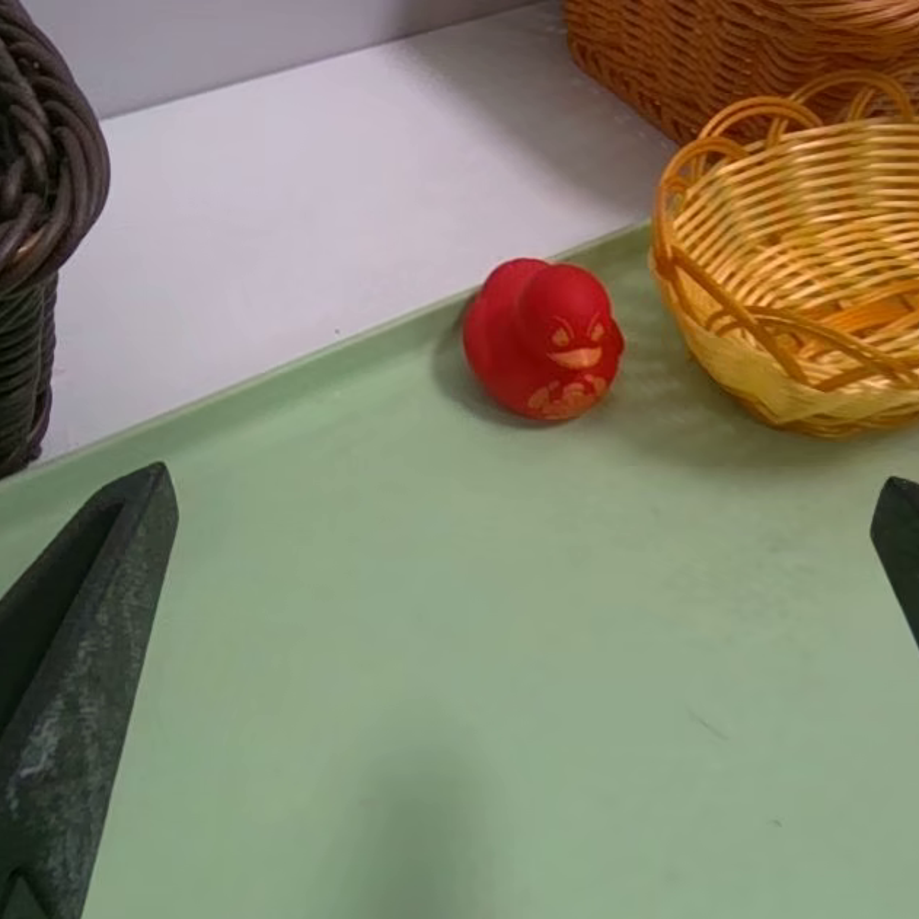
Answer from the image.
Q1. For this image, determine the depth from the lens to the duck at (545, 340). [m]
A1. Looks like 0.255 meters.

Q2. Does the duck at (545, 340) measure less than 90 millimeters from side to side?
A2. yes

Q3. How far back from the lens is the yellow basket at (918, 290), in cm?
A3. That's 30.3 centimeters.

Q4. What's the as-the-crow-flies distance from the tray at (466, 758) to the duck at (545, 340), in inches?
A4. I'd say 4.4 inches.

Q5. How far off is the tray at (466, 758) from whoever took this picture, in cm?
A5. The tray at (466, 758) sits about 21.6 centimeters away.

